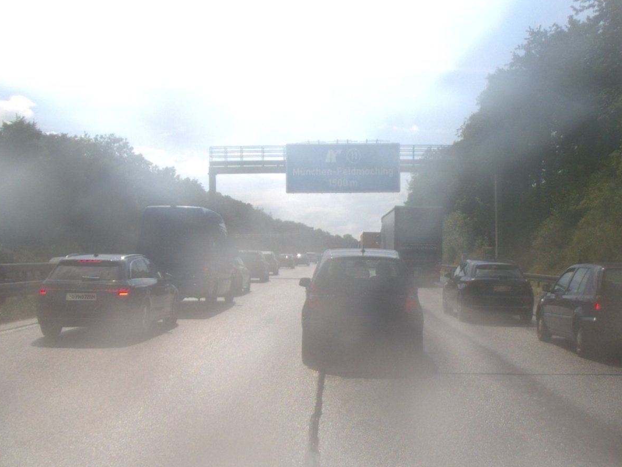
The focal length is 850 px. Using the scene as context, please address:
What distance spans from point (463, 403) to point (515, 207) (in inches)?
2451

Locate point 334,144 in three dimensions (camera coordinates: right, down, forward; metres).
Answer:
(1.67, -5.96, 59.82)

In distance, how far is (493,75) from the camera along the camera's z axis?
59.8 metres

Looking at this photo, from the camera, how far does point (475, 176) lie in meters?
68.8

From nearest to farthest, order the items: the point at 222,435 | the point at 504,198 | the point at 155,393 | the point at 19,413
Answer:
1. the point at 222,435
2. the point at 19,413
3. the point at 155,393
4. the point at 504,198

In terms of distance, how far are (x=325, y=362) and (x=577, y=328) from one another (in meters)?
3.92

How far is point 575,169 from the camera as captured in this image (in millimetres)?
65830

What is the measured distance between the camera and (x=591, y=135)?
64271 mm

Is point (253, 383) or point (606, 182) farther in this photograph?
point (606, 182)

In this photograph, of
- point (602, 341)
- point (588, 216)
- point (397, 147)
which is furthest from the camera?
point (397, 147)

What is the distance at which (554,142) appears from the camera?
6365cm

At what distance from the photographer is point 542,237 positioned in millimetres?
55420

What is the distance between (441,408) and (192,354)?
537 centimetres

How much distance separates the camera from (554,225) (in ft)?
177

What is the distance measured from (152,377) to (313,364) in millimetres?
2271

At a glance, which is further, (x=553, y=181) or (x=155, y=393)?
(x=553, y=181)

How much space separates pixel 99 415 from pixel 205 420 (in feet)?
3.37

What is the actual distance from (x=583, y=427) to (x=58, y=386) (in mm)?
5957

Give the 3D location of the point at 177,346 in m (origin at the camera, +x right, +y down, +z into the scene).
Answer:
(-2.21, 1.80, 14.29)

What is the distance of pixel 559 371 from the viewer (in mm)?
11141

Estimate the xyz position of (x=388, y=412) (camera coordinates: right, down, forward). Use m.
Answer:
(0.76, 1.67, 8.26)

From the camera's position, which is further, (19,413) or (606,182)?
(606,182)

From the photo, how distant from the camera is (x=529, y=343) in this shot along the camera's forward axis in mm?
14793
